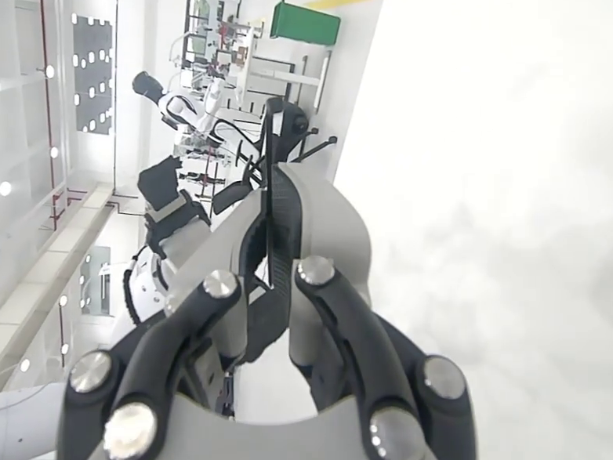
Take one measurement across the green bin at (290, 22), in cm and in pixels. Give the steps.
True size ≈ 48.4 cm
Edges: (272, 18), (338, 29)
Size in pixels = √((338 - 272)² + (29 - 18)²) = 67 px
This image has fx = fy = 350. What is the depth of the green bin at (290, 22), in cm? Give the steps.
Distance = focal length · true size / size in pixels = 350 · 48.4 / 67 = 252.8 cm
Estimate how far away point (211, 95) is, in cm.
283.7
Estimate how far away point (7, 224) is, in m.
5.333
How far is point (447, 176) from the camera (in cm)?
29.7
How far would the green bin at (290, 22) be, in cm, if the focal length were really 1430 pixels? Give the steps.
Distance = focal length · true size / size in pixels = 1430 · 48.4 / 67 = 1033.0 cm
